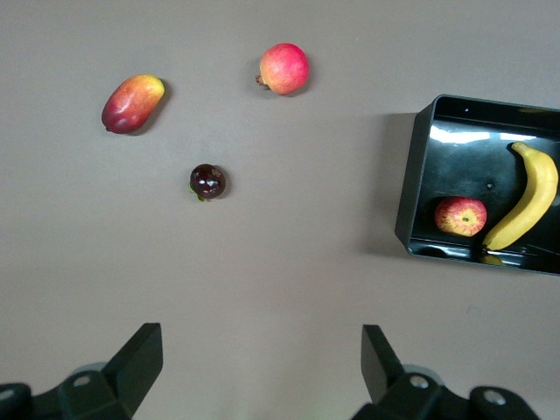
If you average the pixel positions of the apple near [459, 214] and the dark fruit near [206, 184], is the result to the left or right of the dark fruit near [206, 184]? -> right
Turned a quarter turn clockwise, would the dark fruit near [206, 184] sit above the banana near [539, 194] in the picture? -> yes
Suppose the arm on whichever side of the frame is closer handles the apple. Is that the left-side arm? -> no
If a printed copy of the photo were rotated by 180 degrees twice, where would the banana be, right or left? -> right
